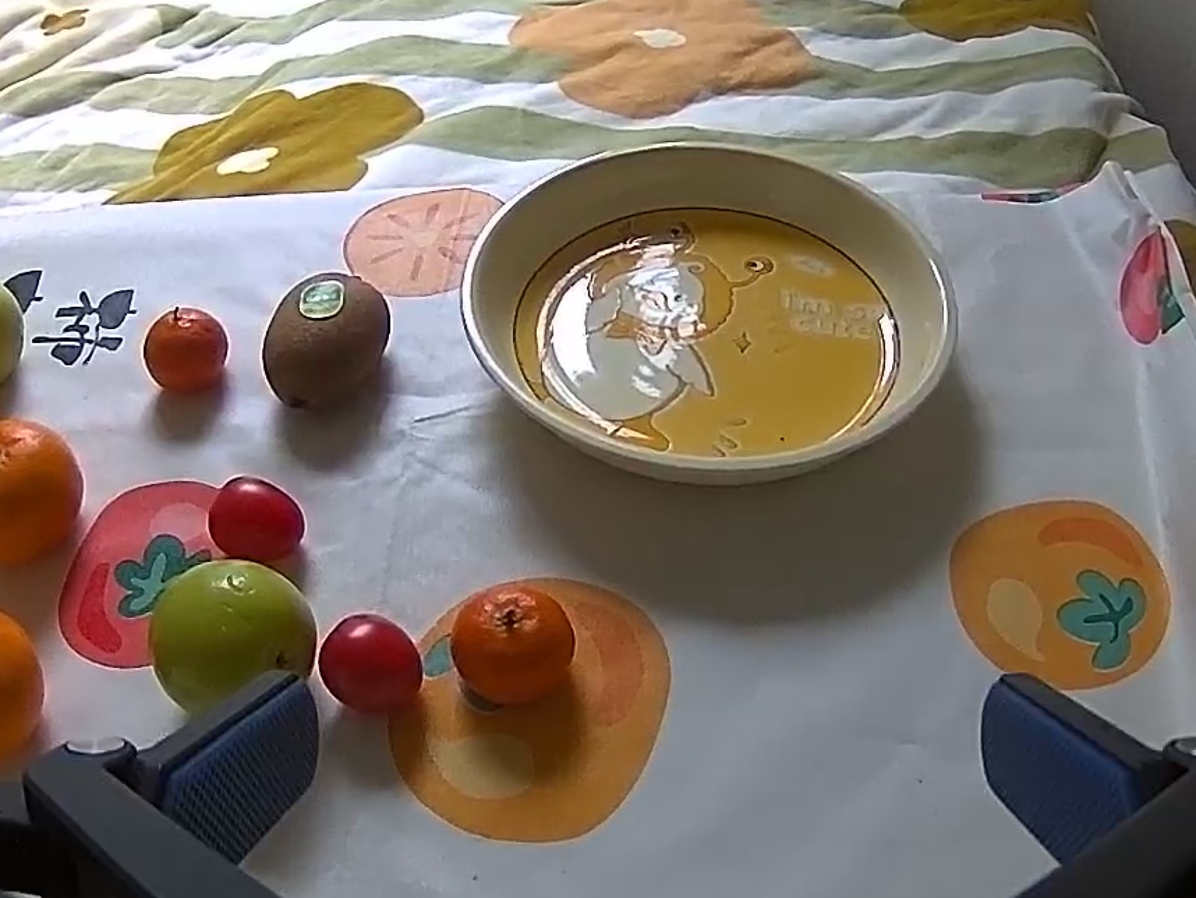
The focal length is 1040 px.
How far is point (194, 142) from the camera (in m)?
0.89
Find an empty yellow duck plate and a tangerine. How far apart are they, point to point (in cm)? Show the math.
Empty yellow duck plate: pixel (767, 335), depth ≈ 43.7 cm
Tangerine: pixel (509, 646), depth ≈ 31.5 cm
Offset across the image ≈ 14.3 cm
Depth offset = 43.7 - 31.5 = 12.2 cm
Straight-line distance = √(offset across the image² + depth offset²) = √(14.3² + 12.2²) = 18.8 cm
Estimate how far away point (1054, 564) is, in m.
0.37
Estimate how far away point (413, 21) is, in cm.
99.9
